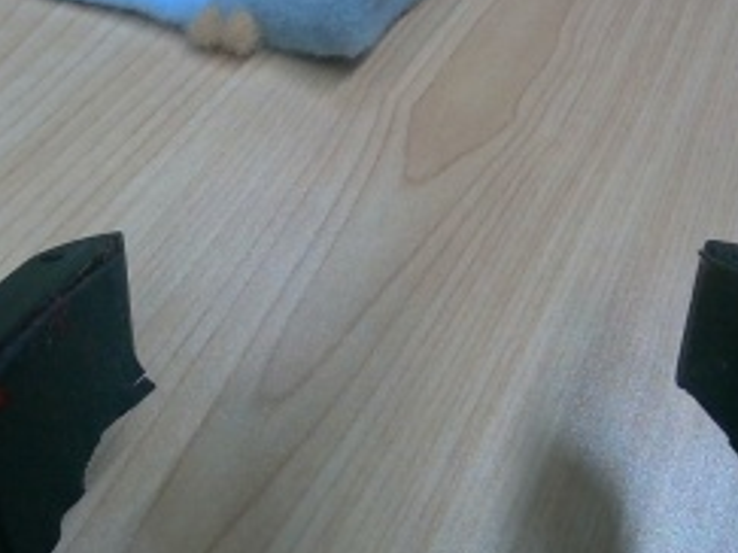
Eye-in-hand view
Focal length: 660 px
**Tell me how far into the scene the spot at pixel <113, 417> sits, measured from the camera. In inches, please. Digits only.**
3.5

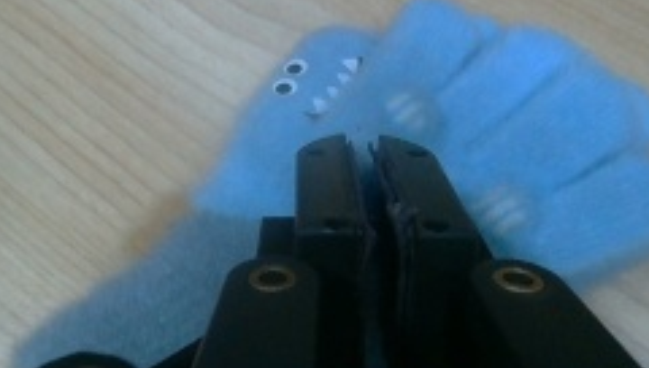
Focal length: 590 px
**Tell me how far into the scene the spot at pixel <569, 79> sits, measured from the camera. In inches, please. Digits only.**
4.8

